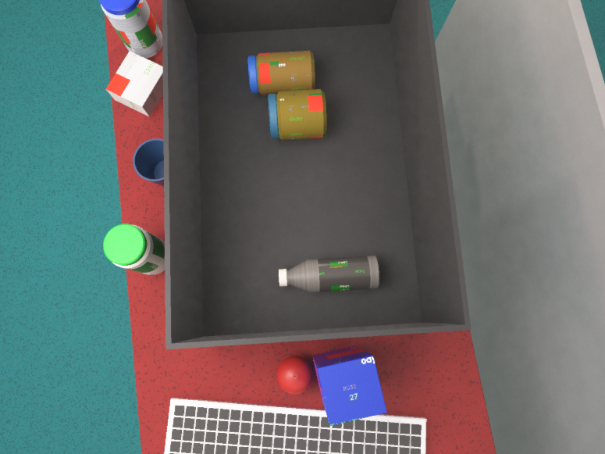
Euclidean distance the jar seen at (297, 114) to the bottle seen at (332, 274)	282 mm
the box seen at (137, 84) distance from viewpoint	865 mm
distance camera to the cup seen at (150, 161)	856 mm
